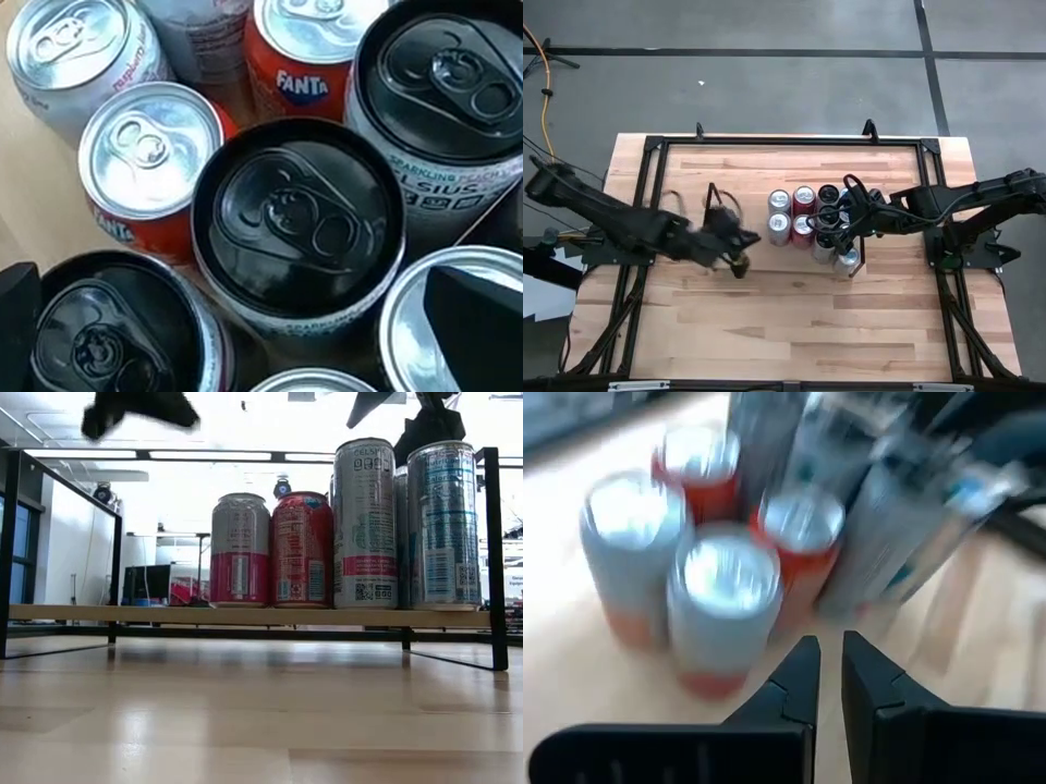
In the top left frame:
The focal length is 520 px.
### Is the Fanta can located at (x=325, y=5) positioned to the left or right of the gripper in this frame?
Right

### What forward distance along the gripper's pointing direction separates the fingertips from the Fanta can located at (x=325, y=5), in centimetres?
Approx. 11.0 cm

